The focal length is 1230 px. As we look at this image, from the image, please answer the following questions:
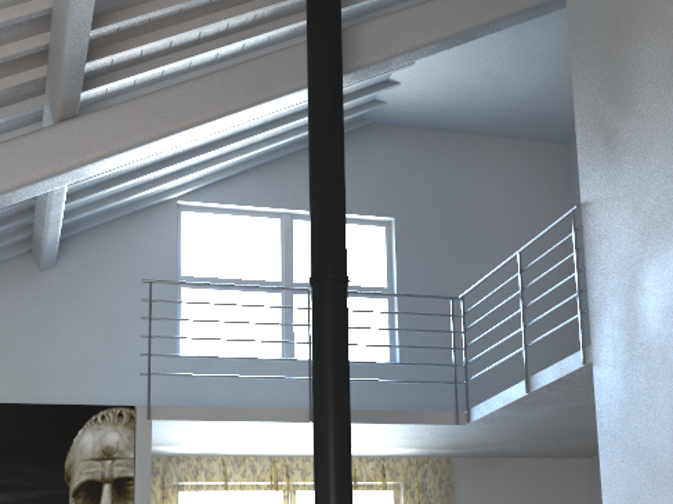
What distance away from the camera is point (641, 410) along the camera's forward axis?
6.85 meters

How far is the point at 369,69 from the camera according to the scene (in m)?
8.69

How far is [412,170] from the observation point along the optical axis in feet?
39.7

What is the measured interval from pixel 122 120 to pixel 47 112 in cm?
47

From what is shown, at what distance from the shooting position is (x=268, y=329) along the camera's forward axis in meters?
11.4

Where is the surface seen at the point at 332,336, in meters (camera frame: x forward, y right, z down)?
(7.30, -0.02, 0.50)

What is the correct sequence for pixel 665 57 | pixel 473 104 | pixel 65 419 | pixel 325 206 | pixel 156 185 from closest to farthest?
pixel 665 57
pixel 325 206
pixel 65 419
pixel 156 185
pixel 473 104

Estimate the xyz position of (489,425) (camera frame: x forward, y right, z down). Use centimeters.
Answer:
(970, 122, 139)

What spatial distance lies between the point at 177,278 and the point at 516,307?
10.7ft

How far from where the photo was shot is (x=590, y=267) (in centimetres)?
764

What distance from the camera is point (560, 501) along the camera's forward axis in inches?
450

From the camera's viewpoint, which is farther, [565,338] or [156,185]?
[565,338]

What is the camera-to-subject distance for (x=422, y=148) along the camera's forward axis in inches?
481

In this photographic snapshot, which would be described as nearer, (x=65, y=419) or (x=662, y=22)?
(x=662, y=22)

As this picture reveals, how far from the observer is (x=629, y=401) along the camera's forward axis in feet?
23.0

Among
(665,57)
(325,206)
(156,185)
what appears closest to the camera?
(665,57)

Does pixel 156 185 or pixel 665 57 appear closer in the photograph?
pixel 665 57

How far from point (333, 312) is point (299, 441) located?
3.05 metres

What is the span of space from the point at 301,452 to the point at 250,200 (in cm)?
243

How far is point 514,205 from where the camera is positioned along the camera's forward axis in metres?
12.3

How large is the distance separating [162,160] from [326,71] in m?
2.98

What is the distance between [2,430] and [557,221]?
4108 mm

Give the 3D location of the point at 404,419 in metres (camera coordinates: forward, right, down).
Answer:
(9.53, 0.53, 1.31)
